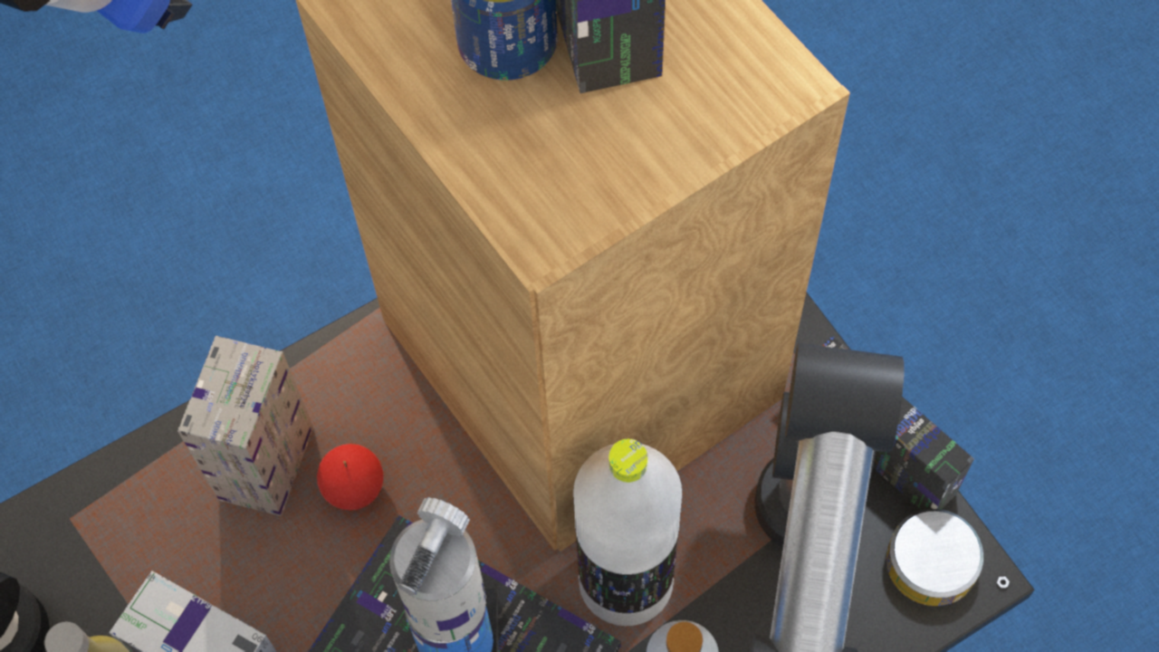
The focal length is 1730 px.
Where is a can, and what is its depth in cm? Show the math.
Location: (934, 557)
Endpoints: (913, 600), (956, 514)
Size in pixels = √((956 - 913)² + (600 - 514)²) = 96 px
Actual size ≈ 9.0 cm
Distance = focal length × actual size / size in pixels = 1730 × 9.0 / 96 = 162.2 cm
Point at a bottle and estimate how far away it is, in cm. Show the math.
Location: (627, 532)
Endpoints: (576, 532), (677, 532)
Size in pixels = 677 - 576 = 101 px
Actual size ≈ 8.3 cm
Distance = focal length × actual size / size in pixels = 1730 × 8.3 / 101 = 142.2 cm
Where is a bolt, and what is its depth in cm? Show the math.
Location: (432, 540)
Endpoints: (405, 592), (449, 503)
Size in pixels = √((449 - 405)² + (592 - 503)²) = 99 px
Actual size ≈ 7.3 cm
Distance = focal length × actual size / size in pixels = 1730 × 7.3 / 99 = 127.6 cm
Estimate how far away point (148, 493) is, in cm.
165.7
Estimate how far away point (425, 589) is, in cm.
130.5
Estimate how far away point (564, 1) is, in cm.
118.1
